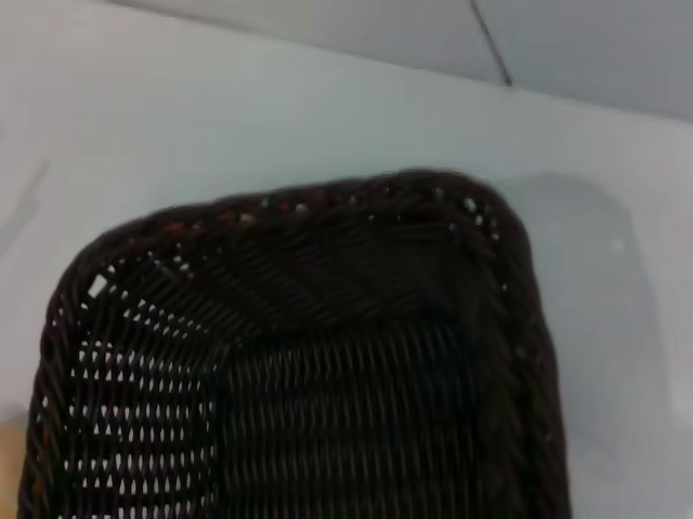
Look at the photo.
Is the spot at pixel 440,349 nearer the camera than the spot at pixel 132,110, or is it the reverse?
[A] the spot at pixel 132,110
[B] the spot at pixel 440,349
B
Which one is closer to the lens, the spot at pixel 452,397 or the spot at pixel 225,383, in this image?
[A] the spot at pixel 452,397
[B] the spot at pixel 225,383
A
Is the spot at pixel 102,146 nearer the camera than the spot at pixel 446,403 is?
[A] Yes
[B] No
B
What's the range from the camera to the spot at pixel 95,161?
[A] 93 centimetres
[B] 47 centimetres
B
